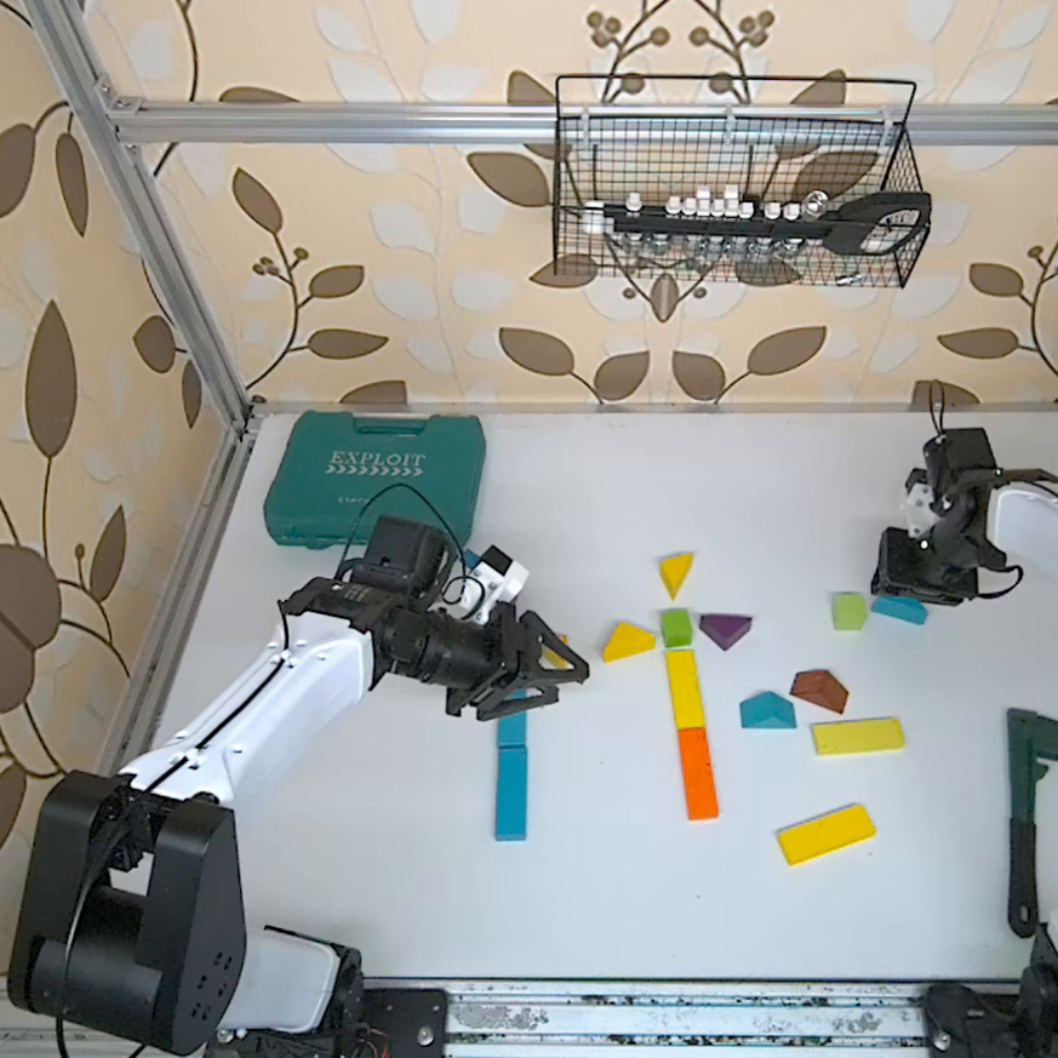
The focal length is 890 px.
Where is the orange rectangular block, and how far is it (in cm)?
(697, 761), 90.8 cm
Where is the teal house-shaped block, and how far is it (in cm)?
(767, 711), 92.3 cm
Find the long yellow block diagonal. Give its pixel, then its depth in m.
(682, 665), 0.986 m
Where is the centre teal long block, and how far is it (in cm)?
(510, 755), 91.2 cm
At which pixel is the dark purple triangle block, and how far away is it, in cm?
(727, 629), 98.6 cm
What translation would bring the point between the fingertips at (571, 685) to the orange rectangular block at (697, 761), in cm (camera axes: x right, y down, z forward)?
12.4, 9.8, 9.8
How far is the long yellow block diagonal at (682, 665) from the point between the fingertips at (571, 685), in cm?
21.2
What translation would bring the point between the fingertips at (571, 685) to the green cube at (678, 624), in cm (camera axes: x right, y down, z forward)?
11.3, -2.7, 19.7
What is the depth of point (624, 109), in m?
0.932
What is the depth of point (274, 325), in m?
1.164
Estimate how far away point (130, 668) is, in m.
1.034
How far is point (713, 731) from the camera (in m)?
0.940
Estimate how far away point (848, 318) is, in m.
1.158
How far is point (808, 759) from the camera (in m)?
0.919
